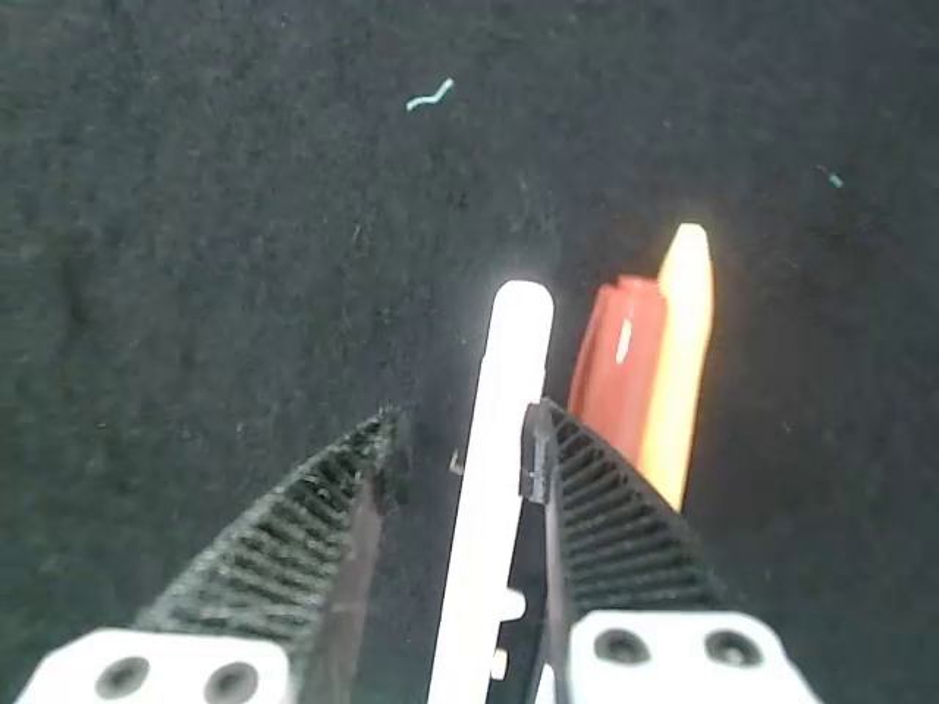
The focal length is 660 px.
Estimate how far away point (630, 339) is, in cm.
12.6
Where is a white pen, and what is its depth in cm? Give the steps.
Position in the image: (496, 426)
Endpoints: (462, 489), (521, 498)
Apparent size = sqrt((521 - 462)^2 + (498 - 489)^2) = 60 px
Actual size ≈ 1.2 cm
Depth = focal length * actual size / apparent size = 660 * 1.2 / 60 = 13.2 cm
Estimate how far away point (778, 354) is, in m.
0.137
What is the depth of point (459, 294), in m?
0.132
